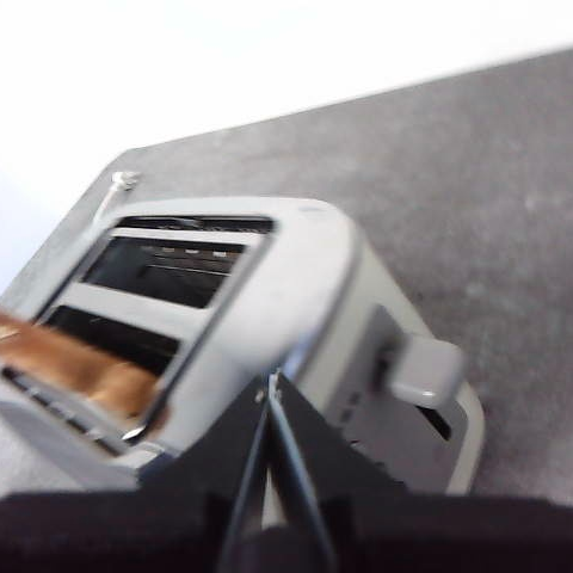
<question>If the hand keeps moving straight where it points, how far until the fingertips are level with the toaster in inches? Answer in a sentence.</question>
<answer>In the pointing direction, the distance still to close between the jaws and the toaster is 4.3 in.</answer>
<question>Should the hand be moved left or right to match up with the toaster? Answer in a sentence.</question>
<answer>Compared with the jaws, the toaster is off to the left.</answer>
